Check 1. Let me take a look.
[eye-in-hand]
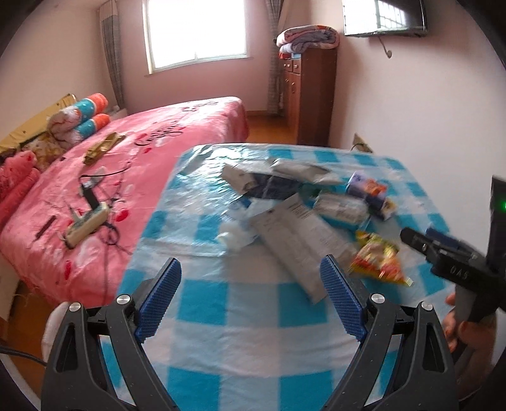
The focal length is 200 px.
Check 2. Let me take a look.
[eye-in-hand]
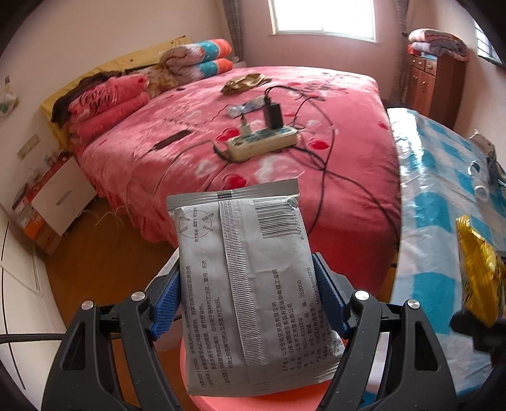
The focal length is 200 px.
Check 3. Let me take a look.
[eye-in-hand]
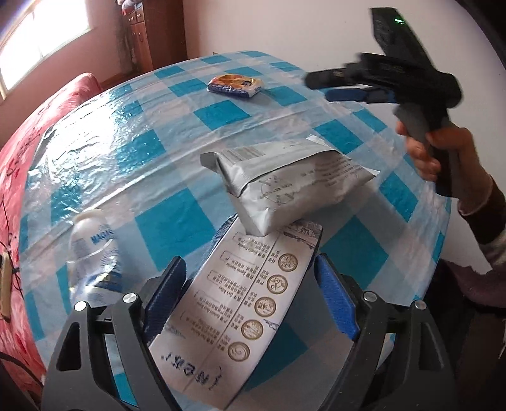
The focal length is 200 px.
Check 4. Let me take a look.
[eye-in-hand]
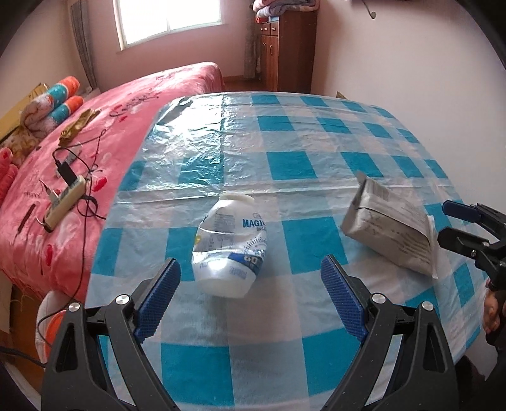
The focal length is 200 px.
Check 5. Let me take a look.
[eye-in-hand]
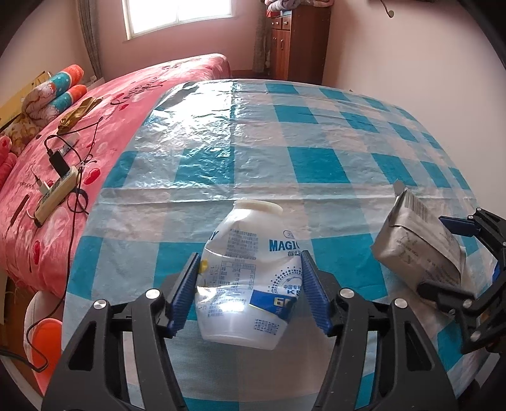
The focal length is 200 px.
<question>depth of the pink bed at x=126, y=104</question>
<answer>approximately 576 mm</answer>
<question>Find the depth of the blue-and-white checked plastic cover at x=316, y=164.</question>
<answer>approximately 186 mm</answer>
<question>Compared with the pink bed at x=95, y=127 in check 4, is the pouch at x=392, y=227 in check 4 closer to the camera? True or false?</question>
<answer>true</answer>
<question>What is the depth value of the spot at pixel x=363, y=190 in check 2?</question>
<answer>approximately 310 mm</answer>
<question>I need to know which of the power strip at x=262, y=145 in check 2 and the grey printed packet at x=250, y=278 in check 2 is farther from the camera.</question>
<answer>the power strip</answer>
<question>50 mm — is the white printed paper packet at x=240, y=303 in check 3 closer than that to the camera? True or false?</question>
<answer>false</answer>
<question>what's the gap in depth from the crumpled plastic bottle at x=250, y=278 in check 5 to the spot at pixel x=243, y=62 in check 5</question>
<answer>approximately 1902 mm</answer>
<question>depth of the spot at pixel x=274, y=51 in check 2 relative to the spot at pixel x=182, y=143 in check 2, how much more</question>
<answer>approximately 1556 mm</answer>
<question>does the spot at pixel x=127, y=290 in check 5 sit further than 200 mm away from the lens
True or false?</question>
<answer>false</answer>
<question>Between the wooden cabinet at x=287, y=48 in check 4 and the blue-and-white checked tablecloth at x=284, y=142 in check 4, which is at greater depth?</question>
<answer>the wooden cabinet</answer>
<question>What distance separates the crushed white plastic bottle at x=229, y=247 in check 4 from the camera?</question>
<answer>approximately 151 mm</answer>
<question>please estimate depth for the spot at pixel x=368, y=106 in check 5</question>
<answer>approximately 306 mm</answer>
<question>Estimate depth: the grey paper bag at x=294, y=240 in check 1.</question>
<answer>approximately 228 mm</answer>
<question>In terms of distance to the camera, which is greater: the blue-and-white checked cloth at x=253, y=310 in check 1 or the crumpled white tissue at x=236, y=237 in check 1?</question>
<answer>the crumpled white tissue</answer>
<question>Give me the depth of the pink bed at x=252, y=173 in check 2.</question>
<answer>approximately 381 mm</answer>
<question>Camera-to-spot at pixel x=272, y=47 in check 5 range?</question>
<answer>approximately 1557 mm</answer>
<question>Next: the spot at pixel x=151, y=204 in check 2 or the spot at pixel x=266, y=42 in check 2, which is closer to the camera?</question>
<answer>the spot at pixel x=151, y=204 in check 2</answer>
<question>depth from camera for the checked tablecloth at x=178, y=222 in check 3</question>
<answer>approximately 150 mm</answer>
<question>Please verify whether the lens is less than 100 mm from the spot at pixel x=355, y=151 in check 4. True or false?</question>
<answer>false</answer>
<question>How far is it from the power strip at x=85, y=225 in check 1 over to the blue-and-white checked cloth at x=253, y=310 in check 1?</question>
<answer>approximately 519 mm</answer>
